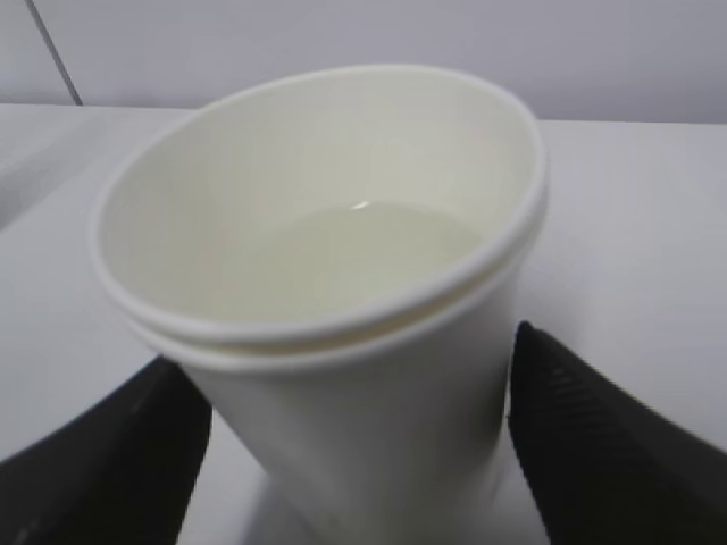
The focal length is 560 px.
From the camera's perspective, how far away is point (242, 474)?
0.150 m

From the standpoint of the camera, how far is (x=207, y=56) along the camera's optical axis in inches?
13.26

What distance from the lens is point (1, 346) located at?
207 millimetres

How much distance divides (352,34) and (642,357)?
21.4 cm

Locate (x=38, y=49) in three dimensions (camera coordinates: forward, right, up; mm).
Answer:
(389, -227, 140)

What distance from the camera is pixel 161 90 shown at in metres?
0.368

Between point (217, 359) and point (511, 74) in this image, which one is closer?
point (217, 359)

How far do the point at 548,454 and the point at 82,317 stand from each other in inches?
7.03

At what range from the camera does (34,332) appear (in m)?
0.210

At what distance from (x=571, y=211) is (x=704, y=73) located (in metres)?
0.098

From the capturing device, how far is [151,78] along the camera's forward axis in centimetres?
36.6

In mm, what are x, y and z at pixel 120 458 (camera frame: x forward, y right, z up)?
(79, -34, -29)

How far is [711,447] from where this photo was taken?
0.077 m

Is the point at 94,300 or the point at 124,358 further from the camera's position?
the point at 94,300

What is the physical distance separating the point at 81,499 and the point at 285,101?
78mm

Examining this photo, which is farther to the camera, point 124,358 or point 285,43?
point 285,43

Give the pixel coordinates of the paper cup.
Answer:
[328, 295]

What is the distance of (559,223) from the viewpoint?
0.669 feet
